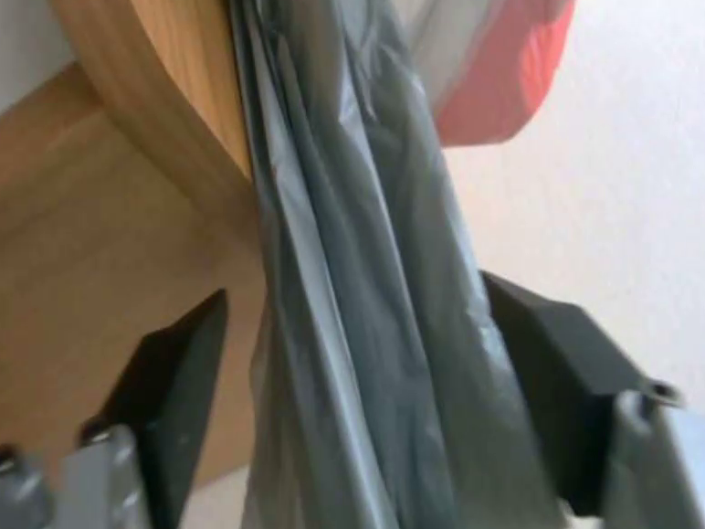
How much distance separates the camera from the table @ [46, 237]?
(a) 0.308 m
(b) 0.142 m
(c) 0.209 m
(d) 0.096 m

d

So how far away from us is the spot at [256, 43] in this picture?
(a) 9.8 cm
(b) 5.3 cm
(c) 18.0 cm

a

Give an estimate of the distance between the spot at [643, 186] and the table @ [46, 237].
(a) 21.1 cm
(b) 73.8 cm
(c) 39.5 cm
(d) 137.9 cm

c

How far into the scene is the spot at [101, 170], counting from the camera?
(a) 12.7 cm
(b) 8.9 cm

b

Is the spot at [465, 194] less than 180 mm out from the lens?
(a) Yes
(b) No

b

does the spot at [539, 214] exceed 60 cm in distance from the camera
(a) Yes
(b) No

b

